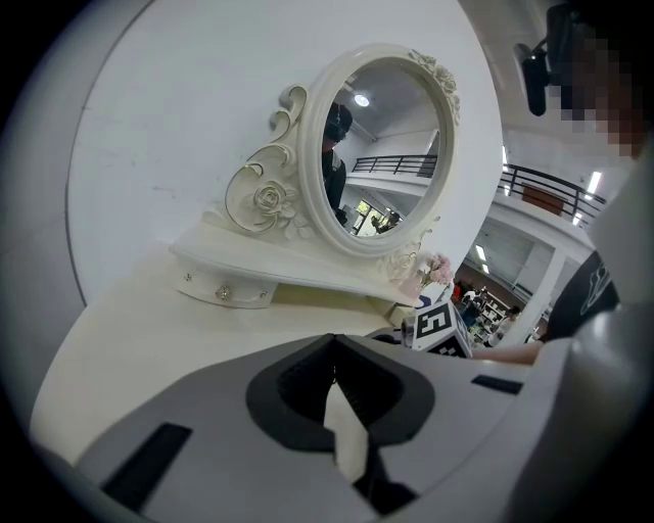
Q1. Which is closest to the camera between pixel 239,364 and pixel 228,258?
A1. pixel 239,364

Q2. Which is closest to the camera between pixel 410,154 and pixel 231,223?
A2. pixel 231,223

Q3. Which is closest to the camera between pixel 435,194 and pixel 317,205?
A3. pixel 317,205

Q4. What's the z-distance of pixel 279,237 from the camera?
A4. 34.4 cm

